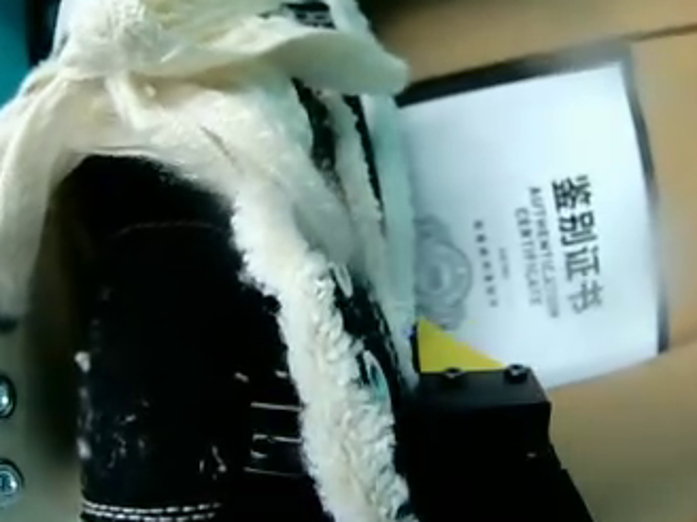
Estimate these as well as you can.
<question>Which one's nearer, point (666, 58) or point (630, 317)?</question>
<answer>Point (666, 58).</answer>
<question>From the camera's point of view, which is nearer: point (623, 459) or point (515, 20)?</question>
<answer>Point (515, 20).</answer>
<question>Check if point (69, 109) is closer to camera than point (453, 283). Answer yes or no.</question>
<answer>Yes.</answer>
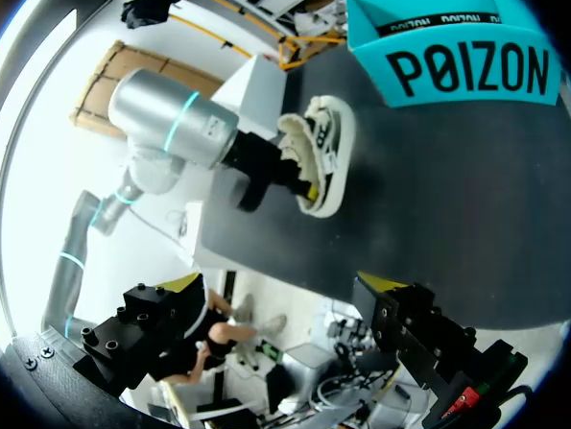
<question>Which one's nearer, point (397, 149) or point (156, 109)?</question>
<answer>Point (156, 109).</answer>
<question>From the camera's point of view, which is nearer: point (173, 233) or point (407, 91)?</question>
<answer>Point (407, 91).</answer>
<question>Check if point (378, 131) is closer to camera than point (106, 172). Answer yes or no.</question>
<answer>Yes.</answer>
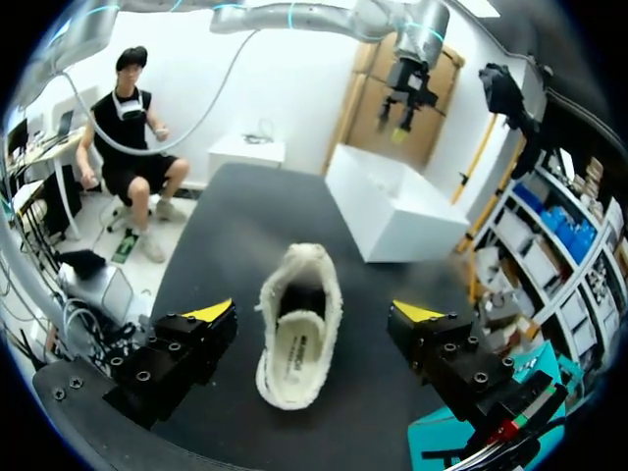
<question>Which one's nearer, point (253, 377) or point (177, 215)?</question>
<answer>Point (253, 377).</answer>
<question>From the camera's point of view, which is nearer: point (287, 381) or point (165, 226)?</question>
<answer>Point (287, 381).</answer>
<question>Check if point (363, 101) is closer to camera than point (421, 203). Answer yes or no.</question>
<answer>No.</answer>
